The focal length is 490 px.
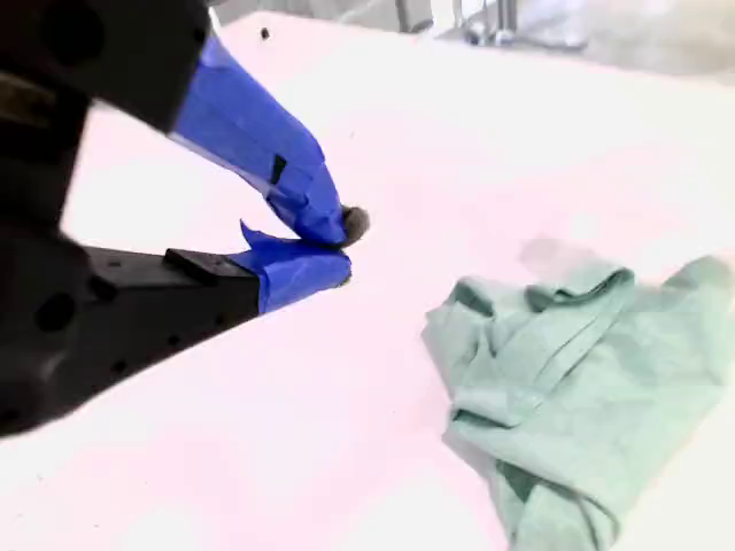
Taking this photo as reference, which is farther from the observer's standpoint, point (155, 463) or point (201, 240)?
point (201, 240)

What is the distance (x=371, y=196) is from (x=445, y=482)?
23.9 cm

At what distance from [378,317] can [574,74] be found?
0.298 meters

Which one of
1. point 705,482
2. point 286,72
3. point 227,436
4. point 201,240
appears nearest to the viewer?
point 705,482

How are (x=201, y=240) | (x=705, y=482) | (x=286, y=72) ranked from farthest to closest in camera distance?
(x=286, y=72) → (x=201, y=240) → (x=705, y=482)

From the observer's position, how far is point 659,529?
0.195 metres

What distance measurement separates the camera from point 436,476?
229 mm

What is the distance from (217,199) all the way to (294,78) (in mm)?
229

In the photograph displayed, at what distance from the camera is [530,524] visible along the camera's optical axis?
0.200m

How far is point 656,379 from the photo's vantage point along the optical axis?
225mm

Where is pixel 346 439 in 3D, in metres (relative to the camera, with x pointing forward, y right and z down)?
(0.255, -0.024, 0.098)

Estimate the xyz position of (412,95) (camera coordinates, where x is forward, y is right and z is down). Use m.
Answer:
(0.483, 0.019, -0.182)

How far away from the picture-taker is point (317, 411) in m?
0.271

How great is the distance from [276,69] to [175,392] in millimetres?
476

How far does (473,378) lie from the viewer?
24.8cm

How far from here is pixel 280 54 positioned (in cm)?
65.7

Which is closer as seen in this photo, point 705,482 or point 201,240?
point 705,482

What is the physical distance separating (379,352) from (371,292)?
2.01 inches

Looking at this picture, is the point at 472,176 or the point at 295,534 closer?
the point at 295,534

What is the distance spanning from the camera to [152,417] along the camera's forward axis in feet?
0.988

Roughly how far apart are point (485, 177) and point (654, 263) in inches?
5.46

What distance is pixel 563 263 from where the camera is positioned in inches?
11.48

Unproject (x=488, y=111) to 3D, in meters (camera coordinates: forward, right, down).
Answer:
(0.427, 0.082, -0.145)
